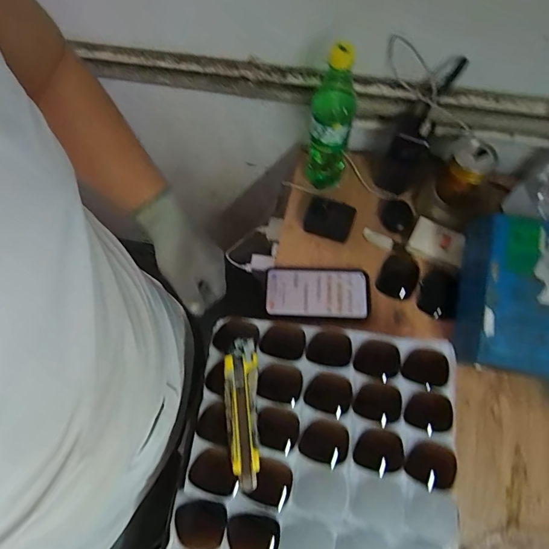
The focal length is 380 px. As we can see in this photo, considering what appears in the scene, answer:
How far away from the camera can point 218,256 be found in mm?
506

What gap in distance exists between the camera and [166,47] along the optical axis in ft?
1.903

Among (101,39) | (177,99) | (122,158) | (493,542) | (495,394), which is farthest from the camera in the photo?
(177,99)

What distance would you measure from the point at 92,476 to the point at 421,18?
61.9cm

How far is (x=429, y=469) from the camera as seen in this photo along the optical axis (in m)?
0.451

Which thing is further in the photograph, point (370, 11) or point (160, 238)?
point (370, 11)

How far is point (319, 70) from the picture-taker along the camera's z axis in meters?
0.551

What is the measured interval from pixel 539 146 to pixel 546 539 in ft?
1.792

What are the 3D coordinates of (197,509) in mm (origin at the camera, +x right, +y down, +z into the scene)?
(-88, 270, 440)

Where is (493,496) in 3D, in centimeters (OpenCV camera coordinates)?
(28.2, 28.6, 49.3)

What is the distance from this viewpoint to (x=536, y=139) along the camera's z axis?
1.921 ft

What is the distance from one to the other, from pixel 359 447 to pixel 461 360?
0.651 feet

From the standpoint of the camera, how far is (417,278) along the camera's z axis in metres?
0.624

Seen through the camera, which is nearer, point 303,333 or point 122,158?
point 122,158

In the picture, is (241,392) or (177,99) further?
(177,99)

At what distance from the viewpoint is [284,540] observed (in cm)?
40.2

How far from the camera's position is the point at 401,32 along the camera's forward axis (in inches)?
21.30

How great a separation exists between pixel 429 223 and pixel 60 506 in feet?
1.924

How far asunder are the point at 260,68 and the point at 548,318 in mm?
521

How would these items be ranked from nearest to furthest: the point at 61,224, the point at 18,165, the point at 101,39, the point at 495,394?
the point at 18,165, the point at 61,224, the point at 495,394, the point at 101,39

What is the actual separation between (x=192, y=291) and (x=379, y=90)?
1.299 feet

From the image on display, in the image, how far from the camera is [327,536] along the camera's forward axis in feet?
1.317

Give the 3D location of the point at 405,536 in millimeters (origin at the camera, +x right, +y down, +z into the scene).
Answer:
(137, 273, 400)
